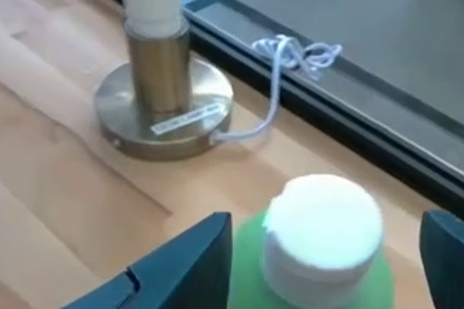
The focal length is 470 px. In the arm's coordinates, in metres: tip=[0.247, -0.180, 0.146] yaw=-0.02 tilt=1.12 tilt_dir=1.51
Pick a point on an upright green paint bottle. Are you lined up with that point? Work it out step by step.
Upright green paint bottle: at (324, 252)
Spot straight below the gripper: (338, 234)
Error right in the image ≈ -0.004 m
Error up in the image ≈ -0.008 m
Image right, in the arm's axes = (cos(yaw), sin(yaw)) = (cos(-0.02), sin(-0.02)) = (1.000, -0.020)
Image up, in the arm's axes = (-sin(yaw), cos(yaw)) = (0.020, 1.000)
Move = error right × image right + error up × image up = -0.004 × (1.000, -0.020) + (-0.008) × (0.020, 1.000) = (-0.004, -0.008) m
Target = tip + move = (0.247, -0.180) + (-0.004, -0.008) = (0.243, -0.188) m
Length of the move = √((-0.004)² + (-0.008)²) = 0.009 m
Lined up (within 0.02 m)? 0.009 < 0.02, so yes
